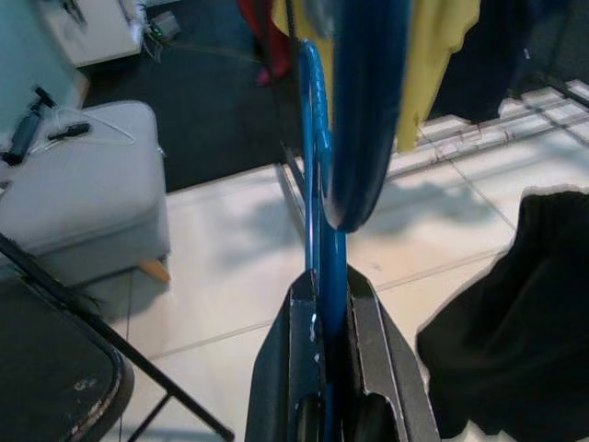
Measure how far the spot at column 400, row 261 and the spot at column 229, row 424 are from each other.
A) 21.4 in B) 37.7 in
A)
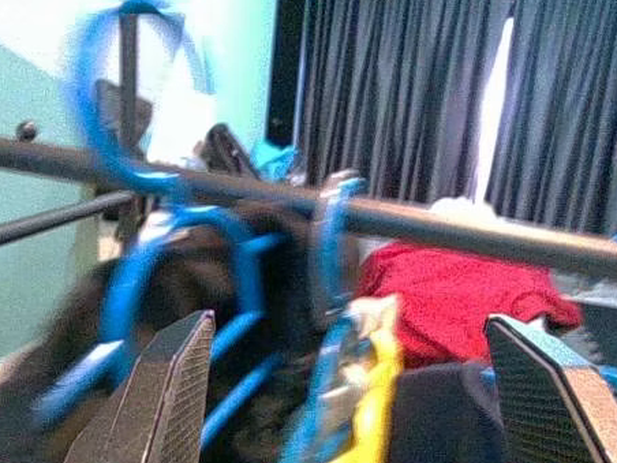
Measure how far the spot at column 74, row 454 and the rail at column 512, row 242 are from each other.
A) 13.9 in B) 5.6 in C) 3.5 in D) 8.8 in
D)
